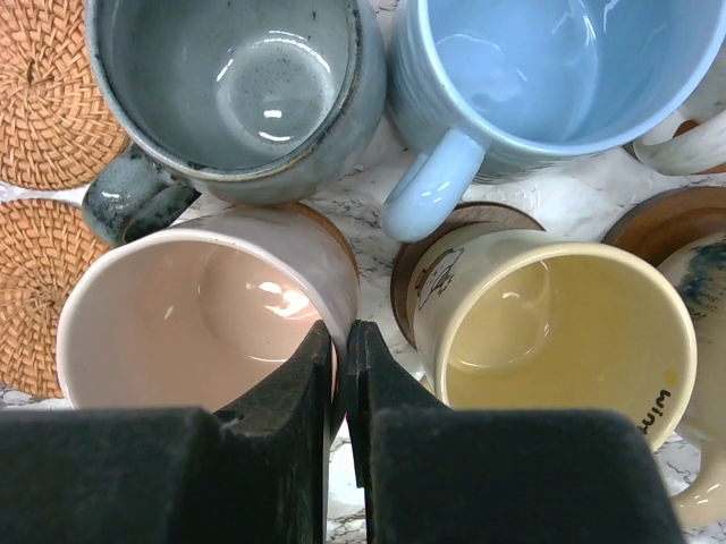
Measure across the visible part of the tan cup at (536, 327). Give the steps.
Actual size ≈ 12.1 cm
Edges: (406, 300), (695, 361)
Apparent size = √((695 − 406)² + (361 − 300)²) = 295 px
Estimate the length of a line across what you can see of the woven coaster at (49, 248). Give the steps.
Actual size ≈ 10.6 cm
Edges: (53, 201), (53, 397)
Apparent size = 397 − 201 = 196 px
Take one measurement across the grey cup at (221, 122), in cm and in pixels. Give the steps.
Actual size ≈ 8.2 cm
Edges: (121, 122), (378, 122)
Apparent size = 378 − 121 = 257 px
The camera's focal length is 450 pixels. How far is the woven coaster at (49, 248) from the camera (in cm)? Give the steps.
Depth = focal length × actual size ÷ apparent size = 450 × 10.6 ÷ 196 = 24.3 cm
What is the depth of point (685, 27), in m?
0.136
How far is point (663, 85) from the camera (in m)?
0.138
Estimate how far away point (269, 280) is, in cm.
19.6
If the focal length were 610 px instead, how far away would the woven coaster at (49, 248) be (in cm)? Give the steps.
Depth = focal length × actual size ÷ apparent size = 610 × 10.6 ÷ 196 = 33.0 cm
